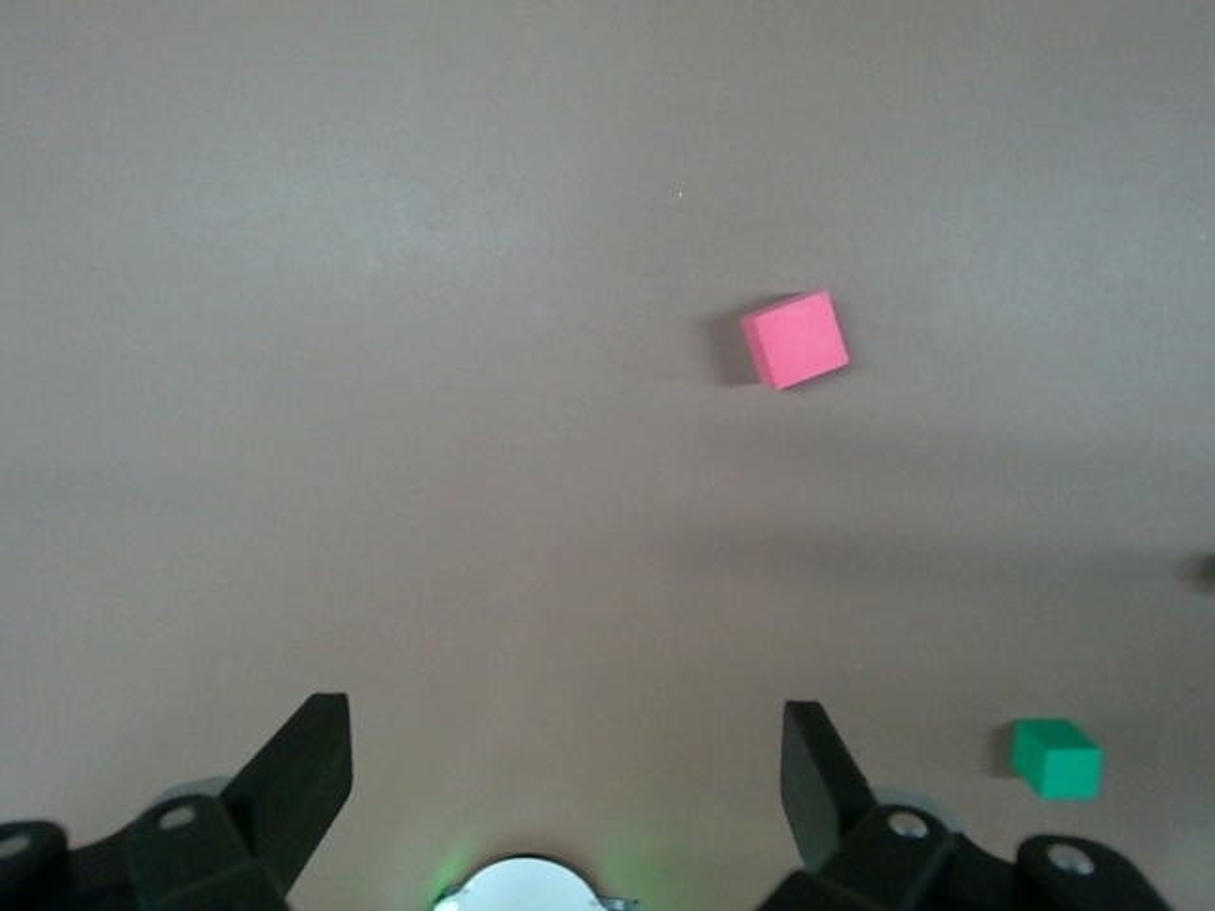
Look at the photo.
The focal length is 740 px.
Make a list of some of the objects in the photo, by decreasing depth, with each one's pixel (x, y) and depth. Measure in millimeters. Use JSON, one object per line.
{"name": "green cube", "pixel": [1056, 760], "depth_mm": 649}
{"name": "pink cube", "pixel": [794, 340], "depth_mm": 563}

